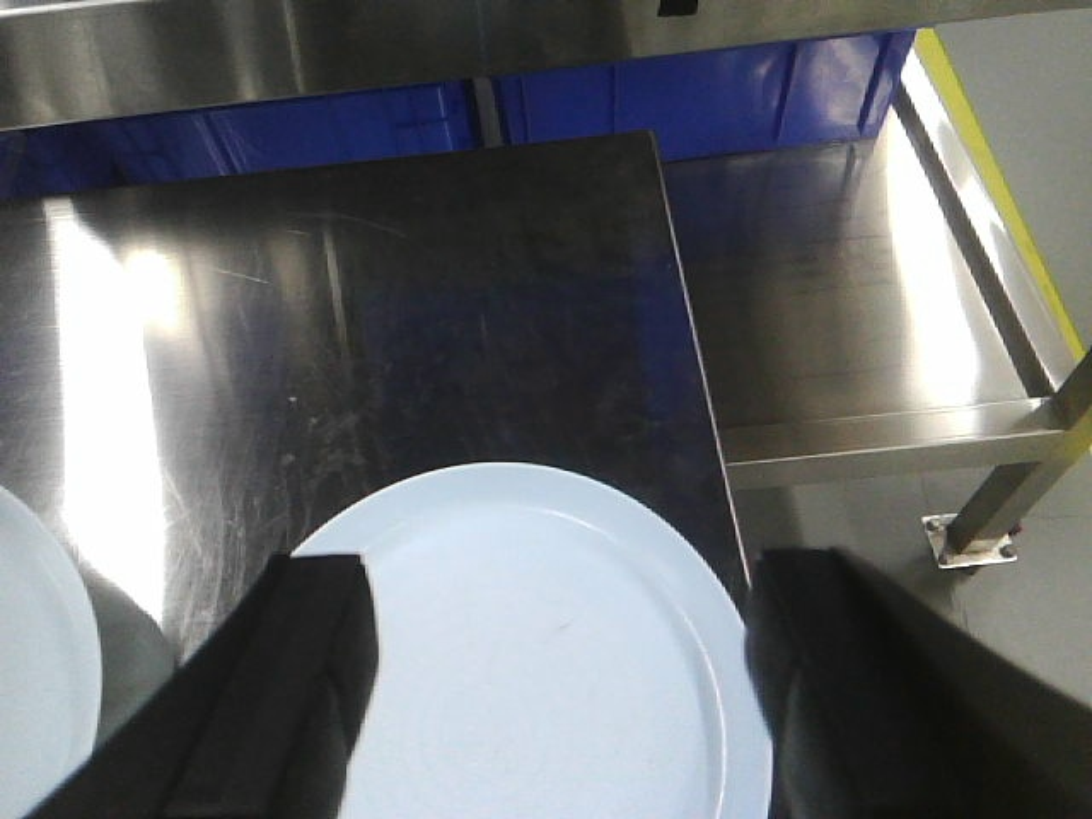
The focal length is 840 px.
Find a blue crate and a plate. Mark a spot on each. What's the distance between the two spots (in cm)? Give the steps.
Blue crate: at (756, 98), depth ≈ 94.0 cm
Plate: at (563, 674), depth ≈ 29.6 cm
Offset in the image plane ≈ 47.4 cm
Depth offset = 94.0 - 29.6 = 64.4 cm
Total distance = √(offset in the image plane² + depth offset²) = √(47.4² + 64.4²) = 80.0 cm
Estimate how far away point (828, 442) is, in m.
0.797
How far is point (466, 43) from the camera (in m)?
0.417
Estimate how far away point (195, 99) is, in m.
0.428
